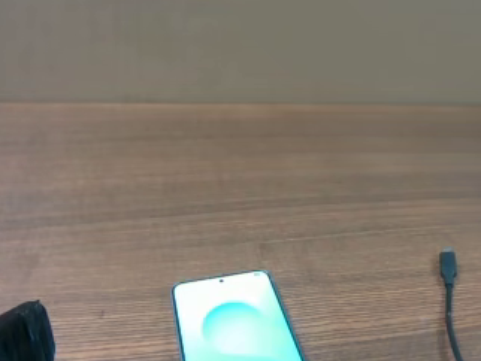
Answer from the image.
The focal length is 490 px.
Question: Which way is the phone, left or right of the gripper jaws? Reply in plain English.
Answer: To center on the phone, the arm must translate left.

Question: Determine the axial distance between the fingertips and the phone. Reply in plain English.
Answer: The along-axis distance from the fingertips to the phone works out to 0.131 metres.

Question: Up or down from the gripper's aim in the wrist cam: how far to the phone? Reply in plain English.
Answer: Relative to where the jaws point in the wrist view, the phone is 0.155 metres down.

